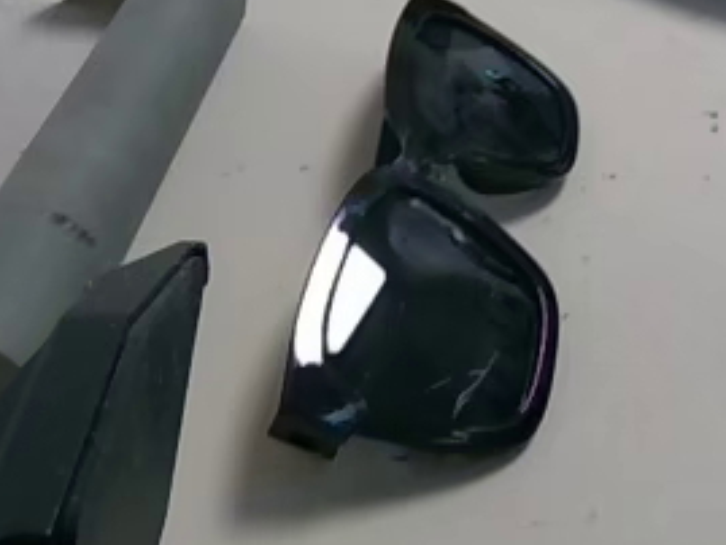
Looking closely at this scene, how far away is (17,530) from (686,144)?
0.230m

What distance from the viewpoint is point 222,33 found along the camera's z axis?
0.991 feet

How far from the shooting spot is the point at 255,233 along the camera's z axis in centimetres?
25.8

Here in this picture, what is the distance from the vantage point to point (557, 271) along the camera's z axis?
0.799 feet

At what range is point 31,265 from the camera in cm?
21.9

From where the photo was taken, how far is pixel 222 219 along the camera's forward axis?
10.28 inches

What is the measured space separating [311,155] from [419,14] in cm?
5.0

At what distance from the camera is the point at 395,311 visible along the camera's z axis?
0.222m

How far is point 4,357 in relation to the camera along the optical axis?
204 millimetres

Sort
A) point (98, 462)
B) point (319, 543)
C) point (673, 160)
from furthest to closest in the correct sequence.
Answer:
point (673, 160)
point (319, 543)
point (98, 462)

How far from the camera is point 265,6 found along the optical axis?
33.0 centimetres

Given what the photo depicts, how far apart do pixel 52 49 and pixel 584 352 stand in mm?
180

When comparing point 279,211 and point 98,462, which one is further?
point 279,211

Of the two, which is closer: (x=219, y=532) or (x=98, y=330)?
(x=98, y=330)

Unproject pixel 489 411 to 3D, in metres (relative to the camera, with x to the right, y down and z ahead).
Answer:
(0.025, 0.027, 0.210)

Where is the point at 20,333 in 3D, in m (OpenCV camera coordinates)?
(-0.066, 0.012, 0.209)

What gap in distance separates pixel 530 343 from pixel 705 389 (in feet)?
0.120

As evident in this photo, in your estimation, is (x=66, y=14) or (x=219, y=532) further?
(x=66, y=14)

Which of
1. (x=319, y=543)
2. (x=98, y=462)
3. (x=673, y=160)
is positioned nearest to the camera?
(x=98, y=462)

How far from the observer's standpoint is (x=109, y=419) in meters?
0.091

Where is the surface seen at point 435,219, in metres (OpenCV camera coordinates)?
(0.016, -0.012, 0.237)

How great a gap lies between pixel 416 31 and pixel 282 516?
0.142 m

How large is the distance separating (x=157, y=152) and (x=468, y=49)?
8.6cm
